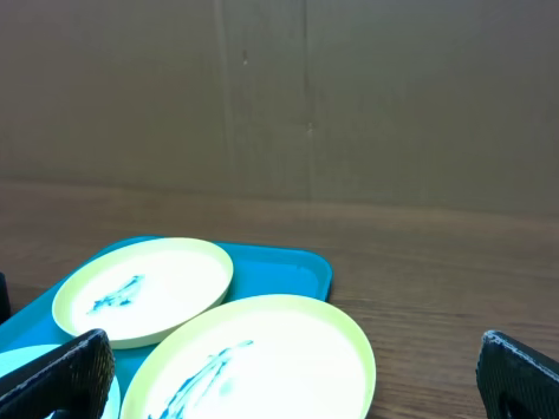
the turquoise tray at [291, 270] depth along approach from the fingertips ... 313 mm
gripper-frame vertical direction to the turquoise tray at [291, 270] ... down
